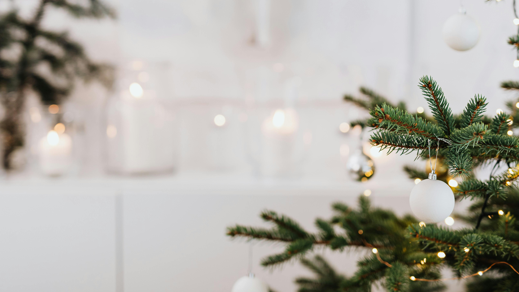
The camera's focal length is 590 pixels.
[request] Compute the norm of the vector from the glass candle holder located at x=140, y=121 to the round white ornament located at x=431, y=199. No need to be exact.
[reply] Roughly 0.9 m
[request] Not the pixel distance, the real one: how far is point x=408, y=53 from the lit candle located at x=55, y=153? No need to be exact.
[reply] Roughly 0.9 m
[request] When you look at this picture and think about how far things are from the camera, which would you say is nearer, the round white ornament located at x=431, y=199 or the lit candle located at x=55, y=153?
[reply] The round white ornament
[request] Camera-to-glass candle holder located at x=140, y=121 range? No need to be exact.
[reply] Roughly 1.5 m
